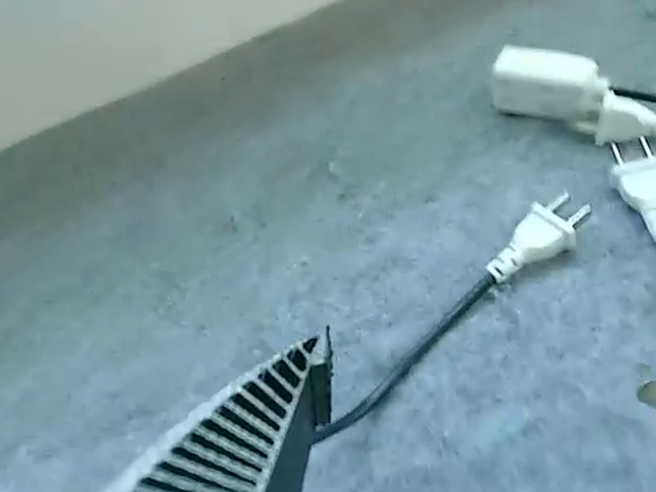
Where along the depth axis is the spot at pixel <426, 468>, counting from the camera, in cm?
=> 22.3 cm
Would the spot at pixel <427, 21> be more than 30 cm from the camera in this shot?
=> yes
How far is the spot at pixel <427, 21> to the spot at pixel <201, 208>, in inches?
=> 7.6 in
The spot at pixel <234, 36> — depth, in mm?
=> 469 mm
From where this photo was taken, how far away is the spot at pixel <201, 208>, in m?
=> 0.362 m
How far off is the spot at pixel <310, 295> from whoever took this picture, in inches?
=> 11.5 in
